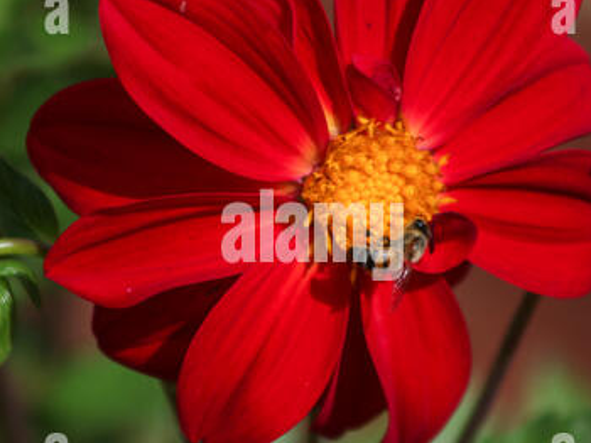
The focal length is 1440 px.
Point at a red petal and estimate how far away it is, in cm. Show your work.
Location: (113, 151)
Endpoints: (31, 125), (265, 185)
Size in pixels = √((265 - 31)² + (185 - 125)²) = 242 px
Real size ≈ 4.0 cm
Depth = focal length × real size / size in pixels = 1440 × 4.0 / 242 = 23.8 cm
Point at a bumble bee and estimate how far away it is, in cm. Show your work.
Location: (409, 244)
Endpoints: (365, 267), (431, 232)
Size in pixels = √((431 - 365)² + (267 - 232)²) = 75 px
Real size ≈ 1.2 cm
Depth = focal length × real size / size in pixels = 1440 × 1.2 / 75 = 23.0 cm
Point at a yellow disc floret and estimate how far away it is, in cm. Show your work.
Location: (377, 173)
Endpoints: (318, 168), (441, 181)
Size in pixels = √((441 - 318)² + (181 - 168)²) = 124 px
Real size ≈ 2.1 cm
Depth = focal length × real size / size in pixels = 1440 × 2.1 / 124 = 24.4 cm
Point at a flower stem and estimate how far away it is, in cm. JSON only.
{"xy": [492, 384], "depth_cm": 27.2}
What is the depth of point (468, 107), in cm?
24.4
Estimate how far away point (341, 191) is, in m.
0.243
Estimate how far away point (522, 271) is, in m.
0.240
